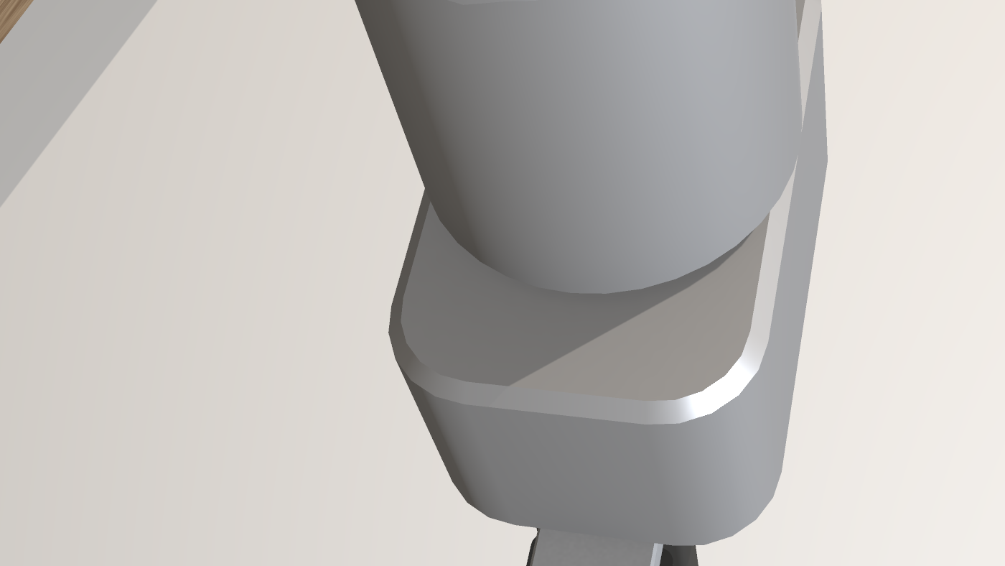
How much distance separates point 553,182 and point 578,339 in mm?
31

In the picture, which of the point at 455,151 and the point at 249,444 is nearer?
the point at 455,151

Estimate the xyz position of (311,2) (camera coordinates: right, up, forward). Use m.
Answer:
(-0.159, 0.234, 1.463)

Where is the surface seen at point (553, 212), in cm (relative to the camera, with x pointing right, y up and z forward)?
(0.7, 0.9, 23.1)

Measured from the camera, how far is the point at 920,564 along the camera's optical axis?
1.41 meters

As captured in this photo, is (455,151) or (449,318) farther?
(449,318)

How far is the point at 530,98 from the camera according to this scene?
21.0 centimetres

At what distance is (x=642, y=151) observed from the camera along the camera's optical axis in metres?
0.22

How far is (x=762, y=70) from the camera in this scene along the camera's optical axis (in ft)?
0.73

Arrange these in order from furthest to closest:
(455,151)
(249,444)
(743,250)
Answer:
1. (249,444)
2. (743,250)
3. (455,151)

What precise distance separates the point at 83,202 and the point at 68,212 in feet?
0.05

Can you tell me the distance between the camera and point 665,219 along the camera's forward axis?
9.19 inches

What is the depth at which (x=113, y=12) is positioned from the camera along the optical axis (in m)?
1.46

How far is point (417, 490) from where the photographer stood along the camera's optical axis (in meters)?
1.42

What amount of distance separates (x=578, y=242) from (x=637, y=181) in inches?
0.60

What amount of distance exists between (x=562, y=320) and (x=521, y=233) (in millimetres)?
18

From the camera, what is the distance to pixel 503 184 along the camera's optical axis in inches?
8.99

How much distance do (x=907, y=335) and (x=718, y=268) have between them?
1219 mm

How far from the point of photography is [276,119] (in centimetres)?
145.1

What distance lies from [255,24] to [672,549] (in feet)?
4.01

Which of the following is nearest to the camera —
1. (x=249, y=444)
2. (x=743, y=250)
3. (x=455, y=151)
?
(x=455, y=151)

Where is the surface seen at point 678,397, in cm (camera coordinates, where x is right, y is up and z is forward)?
(2.4, -1.6, 23.9)
